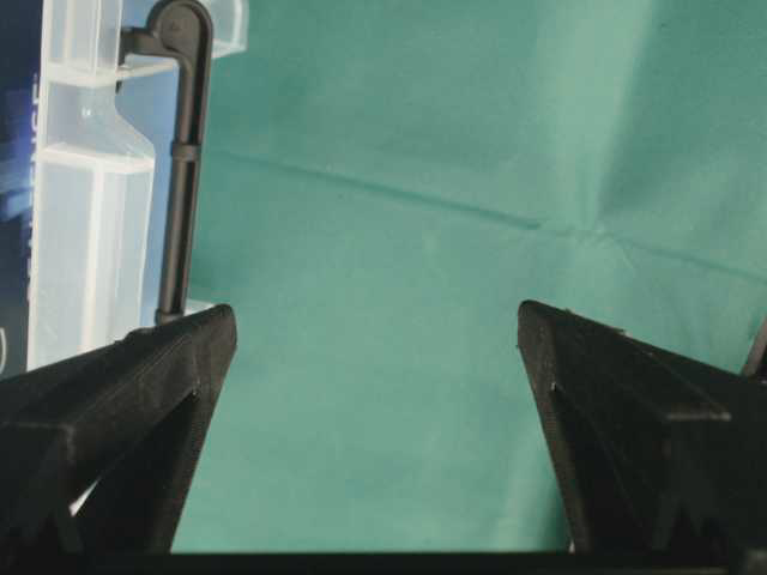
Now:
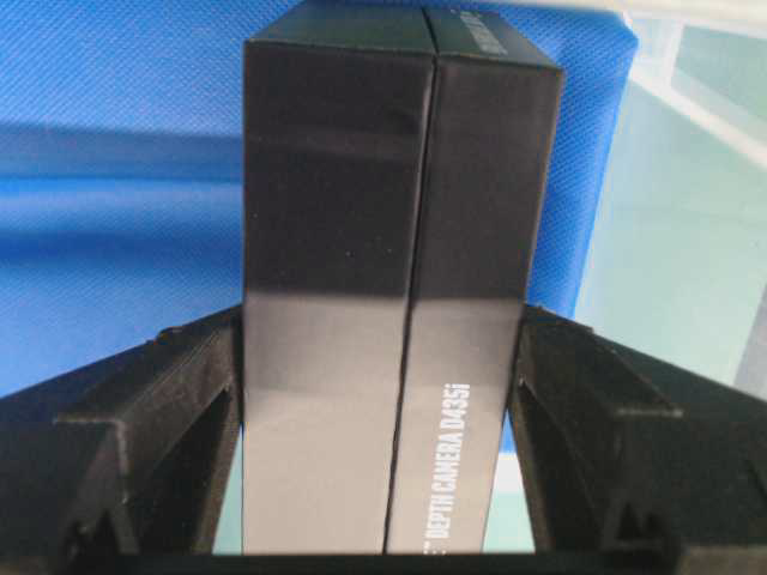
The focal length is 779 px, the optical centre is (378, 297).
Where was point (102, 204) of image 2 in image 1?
out of view
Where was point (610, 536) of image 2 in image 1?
on the gripper
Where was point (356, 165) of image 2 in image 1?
out of view
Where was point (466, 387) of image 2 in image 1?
out of view
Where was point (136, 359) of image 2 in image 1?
on the gripper
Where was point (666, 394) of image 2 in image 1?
on the gripper
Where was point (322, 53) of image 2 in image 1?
out of view
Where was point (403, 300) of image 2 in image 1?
out of view
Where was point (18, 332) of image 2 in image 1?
out of view
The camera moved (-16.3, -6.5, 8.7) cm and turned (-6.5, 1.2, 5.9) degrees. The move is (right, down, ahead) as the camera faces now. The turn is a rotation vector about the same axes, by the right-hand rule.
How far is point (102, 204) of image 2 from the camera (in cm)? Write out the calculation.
In image 1: out of view, so can't triangulate
Depth ≈ 22.8 cm
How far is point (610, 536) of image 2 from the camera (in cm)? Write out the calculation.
In image 1: it moves with the camera, so can't triangulate
Depth ≈ 9.9 cm
